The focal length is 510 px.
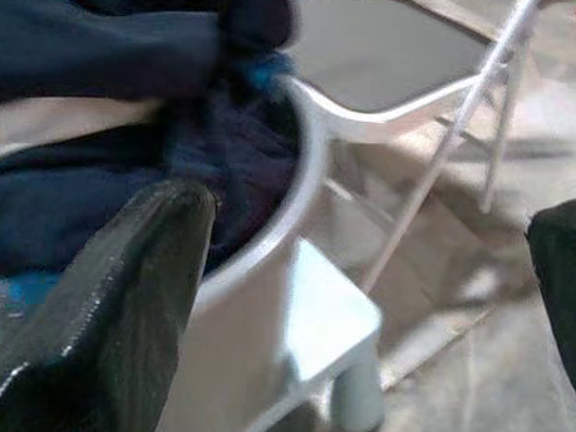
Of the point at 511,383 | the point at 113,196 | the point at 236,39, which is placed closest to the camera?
the point at 113,196

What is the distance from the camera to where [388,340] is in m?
0.897

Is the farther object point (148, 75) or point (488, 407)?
point (488, 407)

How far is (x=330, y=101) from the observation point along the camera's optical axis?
0.670m

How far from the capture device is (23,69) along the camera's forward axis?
0.857ft

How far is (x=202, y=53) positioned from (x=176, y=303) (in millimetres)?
238

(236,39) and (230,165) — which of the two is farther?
(236,39)

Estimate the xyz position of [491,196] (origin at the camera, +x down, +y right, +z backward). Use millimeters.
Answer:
(-42, 447, -1080)

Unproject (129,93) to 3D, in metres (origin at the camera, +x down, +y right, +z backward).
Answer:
(-0.067, -0.086, -0.285)

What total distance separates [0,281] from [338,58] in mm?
603

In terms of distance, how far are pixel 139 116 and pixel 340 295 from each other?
401 mm

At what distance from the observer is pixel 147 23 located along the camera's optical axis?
0.967ft

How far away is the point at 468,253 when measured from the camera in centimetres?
100.6

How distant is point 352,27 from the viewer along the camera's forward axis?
818 millimetres

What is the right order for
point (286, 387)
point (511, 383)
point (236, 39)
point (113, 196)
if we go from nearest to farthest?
1. point (113, 196)
2. point (236, 39)
3. point (286, 387)
4. point (511, 383)

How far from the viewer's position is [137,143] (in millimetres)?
295

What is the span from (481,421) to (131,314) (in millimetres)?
860

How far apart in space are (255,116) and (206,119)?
5.0 cm

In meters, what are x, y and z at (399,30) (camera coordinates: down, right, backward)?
(-0.298, 0.181, -0.805)

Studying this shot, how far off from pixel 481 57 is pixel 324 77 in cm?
24.8

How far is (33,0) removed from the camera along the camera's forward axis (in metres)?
0.267

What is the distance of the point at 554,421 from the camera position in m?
0.781
